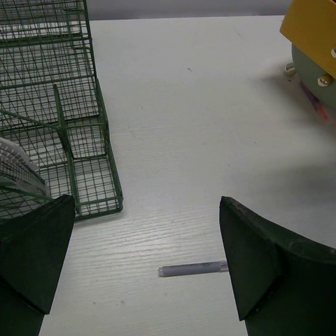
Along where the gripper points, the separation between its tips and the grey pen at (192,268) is 0.05 meters.
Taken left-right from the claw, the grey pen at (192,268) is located 0.05 meters to the right.
